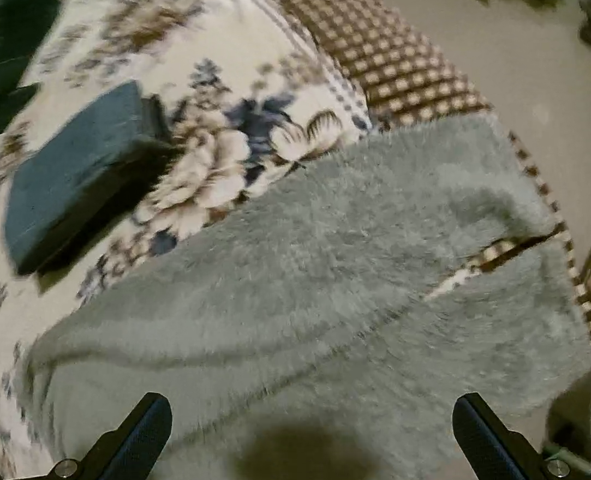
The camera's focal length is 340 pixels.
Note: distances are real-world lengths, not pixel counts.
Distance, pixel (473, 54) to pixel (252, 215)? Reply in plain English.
About 110.4 cm apart.
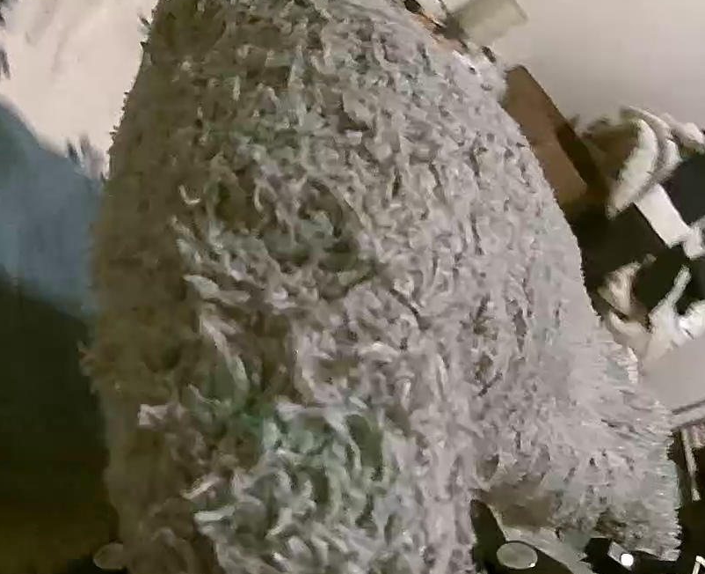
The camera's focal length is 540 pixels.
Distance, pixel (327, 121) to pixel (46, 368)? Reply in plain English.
About 22.9 cm apart.
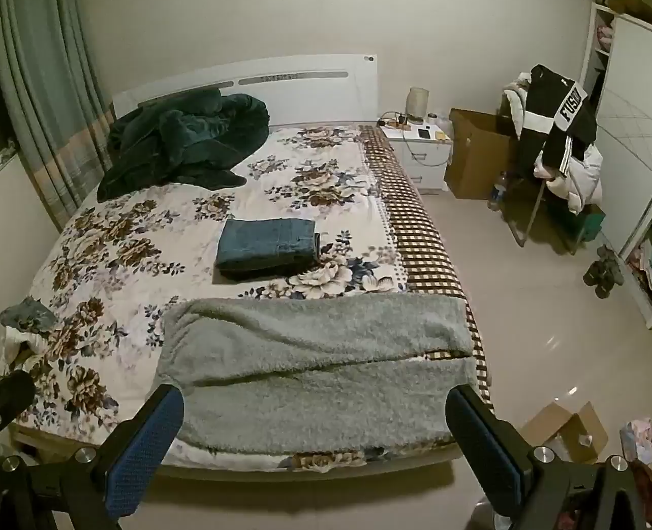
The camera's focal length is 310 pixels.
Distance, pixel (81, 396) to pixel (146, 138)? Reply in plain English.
About 129.1 cm apart.
